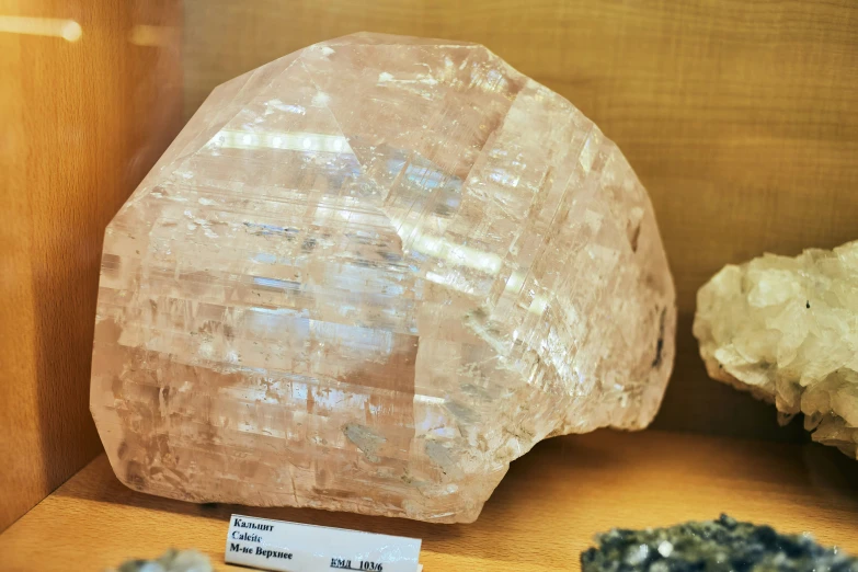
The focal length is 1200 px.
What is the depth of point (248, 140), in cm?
52.7
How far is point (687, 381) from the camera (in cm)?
67.8
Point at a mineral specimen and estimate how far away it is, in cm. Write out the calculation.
Pixel: (376, 288)
Edge pixels: (95, 354), (652, 218)
Size in pixels = sqrt((652 - 95)**2 + (354 - 218)**2) = 573 px
Physical size ~ 25.0 cm
Distance from the camera = focal length * physical size / size in pixels = 1200 * 25.0 / 573 = 52.4 cm
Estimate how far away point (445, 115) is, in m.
0.54
